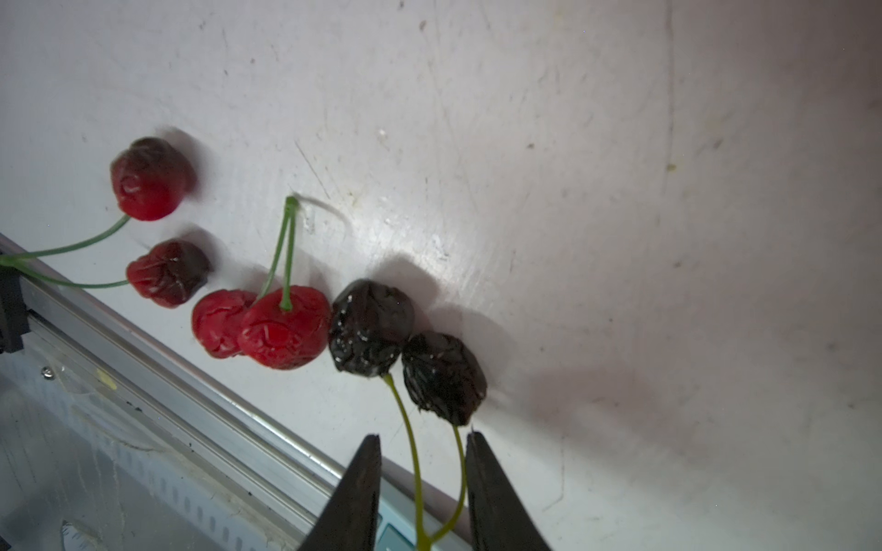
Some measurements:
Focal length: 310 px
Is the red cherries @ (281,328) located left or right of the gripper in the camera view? Left.
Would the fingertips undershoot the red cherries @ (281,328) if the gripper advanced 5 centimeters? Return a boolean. False
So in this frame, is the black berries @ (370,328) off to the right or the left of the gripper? Left.
